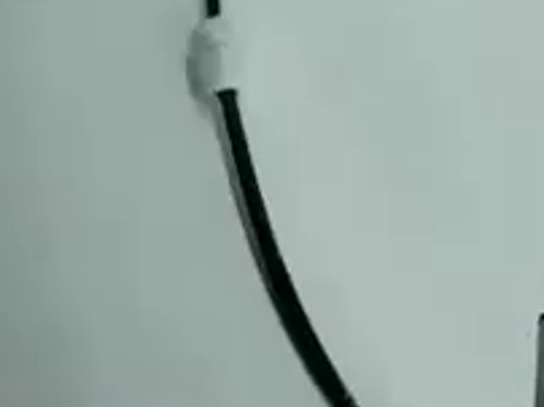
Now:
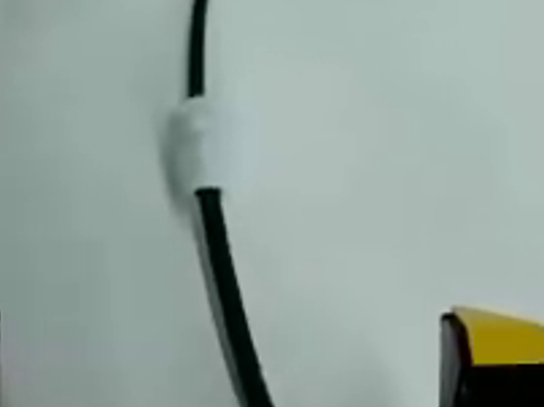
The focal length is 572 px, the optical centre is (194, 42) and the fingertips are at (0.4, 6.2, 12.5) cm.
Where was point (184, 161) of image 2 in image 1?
[205, 66]
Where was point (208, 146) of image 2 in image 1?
[227, 56]
